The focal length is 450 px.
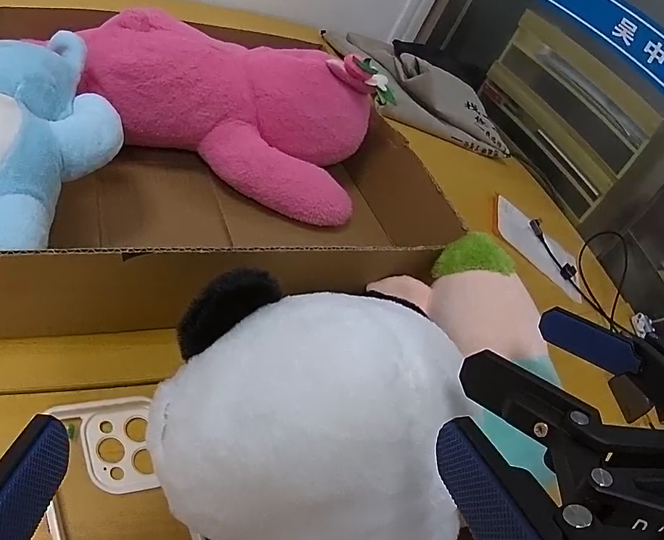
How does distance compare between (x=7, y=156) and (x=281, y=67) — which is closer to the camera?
(x=7, y=156)

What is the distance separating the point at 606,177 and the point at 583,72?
22.5 cm

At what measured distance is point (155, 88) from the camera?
302 millimetres

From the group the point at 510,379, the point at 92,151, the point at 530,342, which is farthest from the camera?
the point at 530,342

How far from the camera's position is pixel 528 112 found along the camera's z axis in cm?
89.9

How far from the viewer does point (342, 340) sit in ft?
0.566

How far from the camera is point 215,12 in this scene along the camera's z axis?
0.752 m

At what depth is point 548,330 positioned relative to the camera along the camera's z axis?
0.704 feet

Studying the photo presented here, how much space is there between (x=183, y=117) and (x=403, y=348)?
0.840 feet

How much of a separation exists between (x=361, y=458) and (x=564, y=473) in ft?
0.236

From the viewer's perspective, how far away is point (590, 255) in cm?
75.9

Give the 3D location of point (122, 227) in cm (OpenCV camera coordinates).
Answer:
(-15.2, -3.2, 30.0)

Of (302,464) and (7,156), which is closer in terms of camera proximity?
(302,464)

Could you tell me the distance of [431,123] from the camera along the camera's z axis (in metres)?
0.724

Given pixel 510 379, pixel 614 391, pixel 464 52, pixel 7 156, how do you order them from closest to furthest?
pixel 510 379 → pixel 7 156 → pixel 614 391 → pixel 464 52

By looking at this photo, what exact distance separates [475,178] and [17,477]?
718mm

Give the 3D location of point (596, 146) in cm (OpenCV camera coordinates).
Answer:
(55.5, -25.2, 77.7)

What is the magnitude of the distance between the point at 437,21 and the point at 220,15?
0.570 metres

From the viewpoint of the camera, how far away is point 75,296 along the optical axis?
20.1 centimetres

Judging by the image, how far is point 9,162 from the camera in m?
0.174

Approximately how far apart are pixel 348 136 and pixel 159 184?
0.176 meters

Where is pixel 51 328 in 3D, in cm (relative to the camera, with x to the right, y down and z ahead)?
(-15.8, 3.3, 21.5)

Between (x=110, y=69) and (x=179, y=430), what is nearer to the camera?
(x=179, y=430)
